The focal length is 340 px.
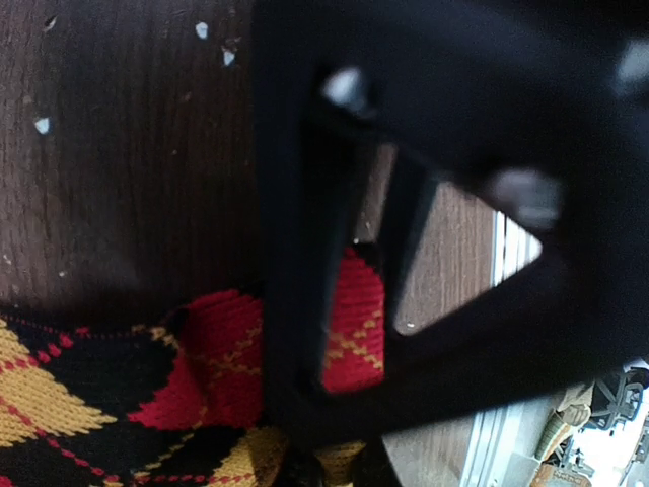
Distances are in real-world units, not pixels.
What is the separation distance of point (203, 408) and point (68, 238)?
44 mm

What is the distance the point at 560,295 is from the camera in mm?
32

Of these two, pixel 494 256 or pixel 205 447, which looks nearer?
pixel 205 447

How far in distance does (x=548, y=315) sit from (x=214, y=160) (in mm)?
70

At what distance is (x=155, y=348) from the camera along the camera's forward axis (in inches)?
2.11

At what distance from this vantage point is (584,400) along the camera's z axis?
0.460 m

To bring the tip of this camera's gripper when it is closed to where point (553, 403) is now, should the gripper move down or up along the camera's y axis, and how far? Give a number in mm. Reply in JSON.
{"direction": "down", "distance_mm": 193}

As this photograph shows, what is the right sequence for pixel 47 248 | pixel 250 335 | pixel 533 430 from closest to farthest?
pixel 47 248 → pixel 250 335 → pixel 533 430

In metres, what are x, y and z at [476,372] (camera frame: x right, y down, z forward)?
(0.019, 0.015, 0.040)

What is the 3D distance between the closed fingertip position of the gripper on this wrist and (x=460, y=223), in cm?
10.8

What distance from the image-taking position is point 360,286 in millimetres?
71

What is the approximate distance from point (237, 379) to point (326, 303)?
0.096 feet

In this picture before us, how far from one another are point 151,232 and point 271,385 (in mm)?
41

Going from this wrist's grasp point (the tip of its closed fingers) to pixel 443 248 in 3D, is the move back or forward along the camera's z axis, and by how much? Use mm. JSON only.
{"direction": "forward", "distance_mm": 50}

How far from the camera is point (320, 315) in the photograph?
2.40 inches

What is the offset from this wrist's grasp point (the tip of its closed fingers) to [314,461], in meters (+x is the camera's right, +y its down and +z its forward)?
(-0.005, -0.005, -0.024)

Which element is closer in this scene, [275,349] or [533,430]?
[275,349]

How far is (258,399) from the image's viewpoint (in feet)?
0.241

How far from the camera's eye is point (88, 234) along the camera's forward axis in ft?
0.182

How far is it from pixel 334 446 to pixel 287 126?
2.44 inches

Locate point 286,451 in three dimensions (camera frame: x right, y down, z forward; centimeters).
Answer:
(-1.1, 4.8, 7.3)

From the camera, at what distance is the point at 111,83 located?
0.176ft

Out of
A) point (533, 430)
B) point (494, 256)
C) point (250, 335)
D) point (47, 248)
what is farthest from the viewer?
point (533, 430)

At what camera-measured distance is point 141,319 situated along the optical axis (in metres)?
0.064

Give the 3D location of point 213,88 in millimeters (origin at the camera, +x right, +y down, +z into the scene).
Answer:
(-28, -38, 69)
